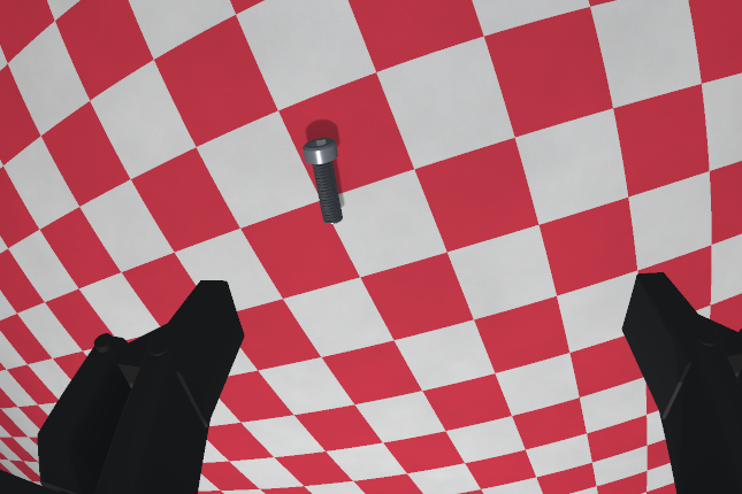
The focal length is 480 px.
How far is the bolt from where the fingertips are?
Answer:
121 millimetres.
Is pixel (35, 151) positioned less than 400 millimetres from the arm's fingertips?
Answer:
Yes.
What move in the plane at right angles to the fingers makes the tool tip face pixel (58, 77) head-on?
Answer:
202 millimetres left and 46 millimetres up.
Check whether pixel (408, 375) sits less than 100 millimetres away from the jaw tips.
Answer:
No.
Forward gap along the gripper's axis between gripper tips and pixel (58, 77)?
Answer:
123 millimetres.
